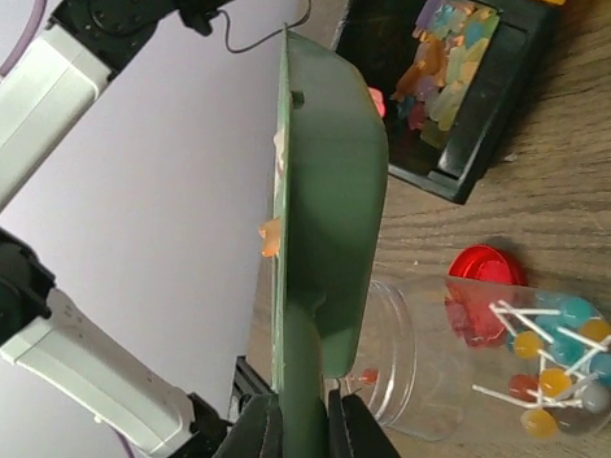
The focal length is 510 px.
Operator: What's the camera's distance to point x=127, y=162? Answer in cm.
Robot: about 79.9 centimeters
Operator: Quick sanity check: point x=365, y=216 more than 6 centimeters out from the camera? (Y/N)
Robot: Y
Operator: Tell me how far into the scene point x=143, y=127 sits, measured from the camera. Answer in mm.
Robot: about 808 millimeters
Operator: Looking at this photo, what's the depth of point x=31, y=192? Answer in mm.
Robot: about 749 millimeters
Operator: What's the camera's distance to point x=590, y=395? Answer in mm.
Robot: about 229 millimeters
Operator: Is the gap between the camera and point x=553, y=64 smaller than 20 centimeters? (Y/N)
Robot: N
